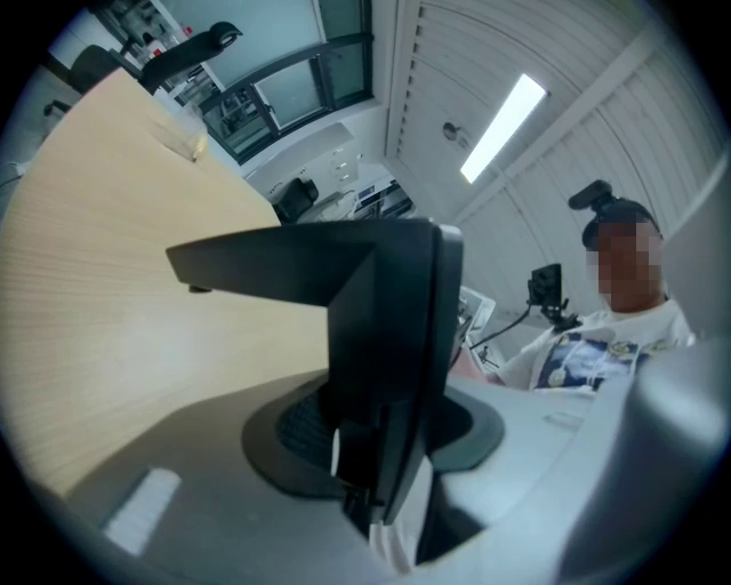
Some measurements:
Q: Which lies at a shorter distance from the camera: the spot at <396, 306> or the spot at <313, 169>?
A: The spot at <396, 306>
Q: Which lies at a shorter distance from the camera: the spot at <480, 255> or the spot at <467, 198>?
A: The spot at <467, 198>
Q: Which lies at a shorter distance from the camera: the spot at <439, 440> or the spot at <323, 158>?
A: The spot at <439, 440>
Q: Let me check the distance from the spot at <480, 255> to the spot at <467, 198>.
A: ~0.92 m
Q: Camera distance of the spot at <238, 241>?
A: ~0.07 m
